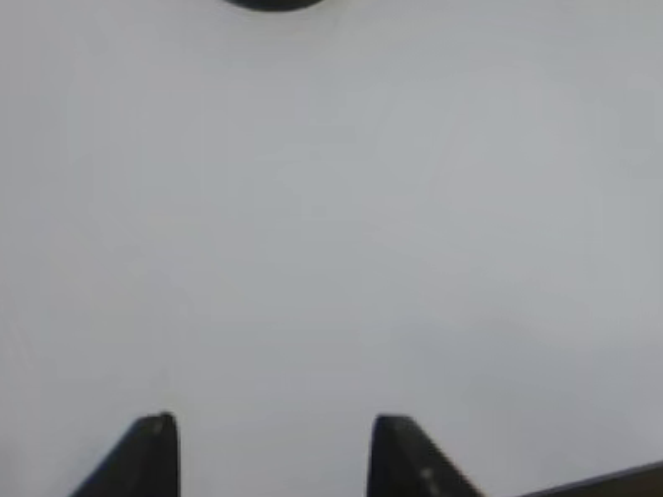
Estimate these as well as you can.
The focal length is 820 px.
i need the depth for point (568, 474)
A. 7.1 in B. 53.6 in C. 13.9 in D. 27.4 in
C
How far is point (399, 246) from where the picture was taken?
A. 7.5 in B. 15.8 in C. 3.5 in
B
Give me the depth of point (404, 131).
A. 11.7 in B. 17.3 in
B
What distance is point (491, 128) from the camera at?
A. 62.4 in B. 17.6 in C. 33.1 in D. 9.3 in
B
